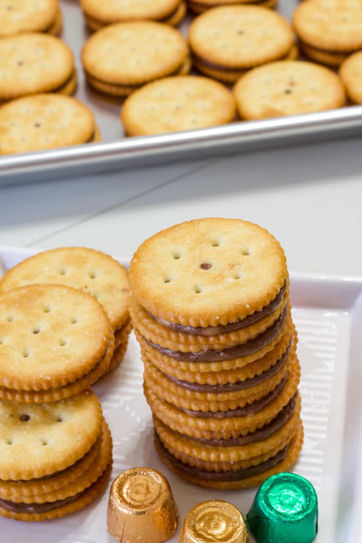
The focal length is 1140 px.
Operator: Which of the golden brown cracker top at (208, 271) or the round butter cracker at (287, 90) is the shorter distance from the camera?
Robot: the golden brown cracker top
Operator: How long is the golden brown cracker top at (208, 271)?
Robot: 1.8in
Operator: In the actual world, the golden brown cracker top at (208, 271) is how far from the round butter cracker at (287, 90)?
Robot: 8.5in
Operator: Estimate the actual length of the round butter cracker at (287, 90).
Robot: 1.9in
